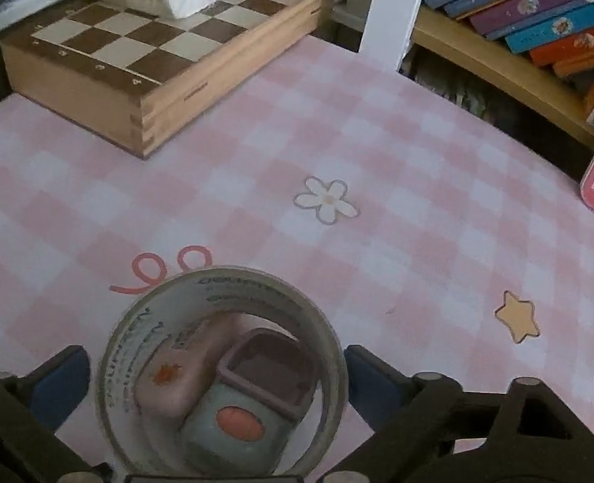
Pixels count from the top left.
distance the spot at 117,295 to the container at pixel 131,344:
7.5 centimeters.
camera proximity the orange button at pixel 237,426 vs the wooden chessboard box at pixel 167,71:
The orange button.
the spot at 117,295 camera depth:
21.2 centimeters.
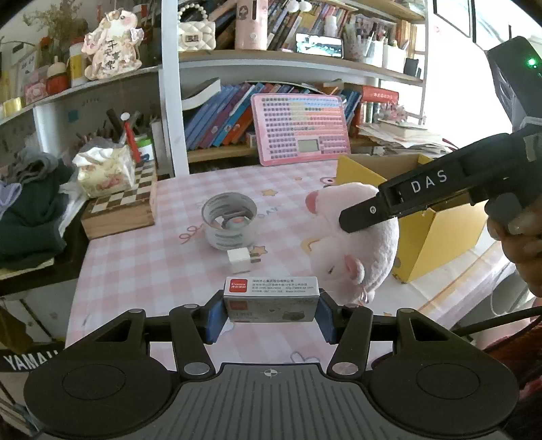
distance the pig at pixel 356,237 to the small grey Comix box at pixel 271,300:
8.9 centimeters.
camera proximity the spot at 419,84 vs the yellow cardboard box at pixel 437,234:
The yellow cardboard box at pixel 437,234.
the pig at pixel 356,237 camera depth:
18.1 centimeters.
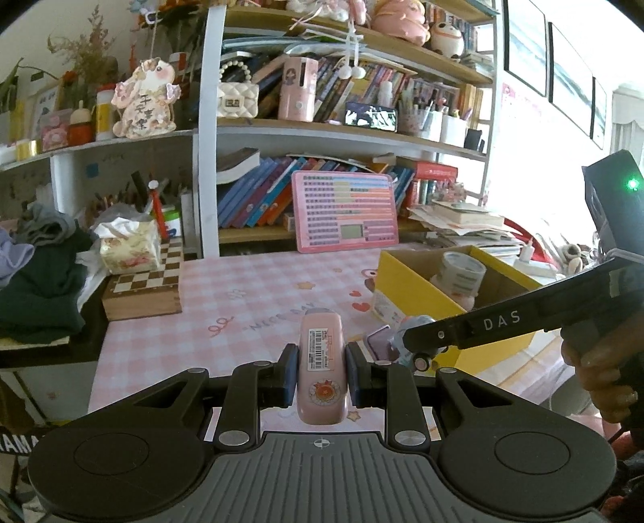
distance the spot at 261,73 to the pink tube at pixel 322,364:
74.0 centimeters.
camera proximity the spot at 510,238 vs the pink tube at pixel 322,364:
The pink tube at pixel 322,364.
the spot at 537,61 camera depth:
114.5 centimeters.
